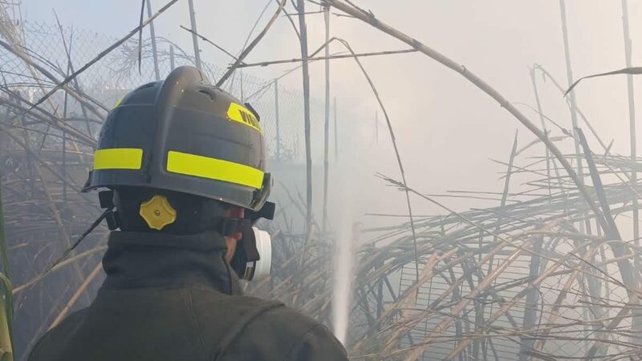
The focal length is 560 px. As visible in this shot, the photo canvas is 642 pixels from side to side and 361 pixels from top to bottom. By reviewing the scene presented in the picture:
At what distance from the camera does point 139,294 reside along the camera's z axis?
1.11 m

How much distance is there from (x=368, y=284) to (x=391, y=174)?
2.40 metres

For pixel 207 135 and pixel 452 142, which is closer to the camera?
pixel 207 135

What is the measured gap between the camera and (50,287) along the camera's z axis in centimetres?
398

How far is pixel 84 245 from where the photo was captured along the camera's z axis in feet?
13.2

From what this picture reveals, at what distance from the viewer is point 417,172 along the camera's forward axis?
189 inches

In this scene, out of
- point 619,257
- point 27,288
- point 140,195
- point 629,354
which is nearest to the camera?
point 140,195

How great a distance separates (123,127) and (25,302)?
3.06m

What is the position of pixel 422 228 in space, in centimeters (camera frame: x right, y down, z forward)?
(68, 32, 374)

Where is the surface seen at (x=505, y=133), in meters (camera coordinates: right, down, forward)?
(1.51, -0.39, 4.58)

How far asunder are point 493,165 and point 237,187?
4.26m

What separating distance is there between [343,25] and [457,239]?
1884 millimetres

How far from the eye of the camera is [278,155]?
6195 millimetres

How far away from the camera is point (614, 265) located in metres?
4.00

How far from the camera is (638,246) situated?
268 cm

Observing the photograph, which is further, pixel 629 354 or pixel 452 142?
pixel 452 142

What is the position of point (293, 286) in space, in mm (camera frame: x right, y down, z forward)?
(-166, 638, 3346)

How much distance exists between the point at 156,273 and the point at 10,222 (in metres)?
3.29

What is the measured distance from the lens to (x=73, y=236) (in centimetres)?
397

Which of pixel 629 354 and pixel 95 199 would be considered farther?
pixel 95 199

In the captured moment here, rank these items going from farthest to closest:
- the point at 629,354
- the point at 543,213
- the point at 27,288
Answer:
the point at 27,288 > the point at 543,213 > the point at 629,354

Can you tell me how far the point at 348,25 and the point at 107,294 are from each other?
331 cm

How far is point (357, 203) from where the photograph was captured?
478cm
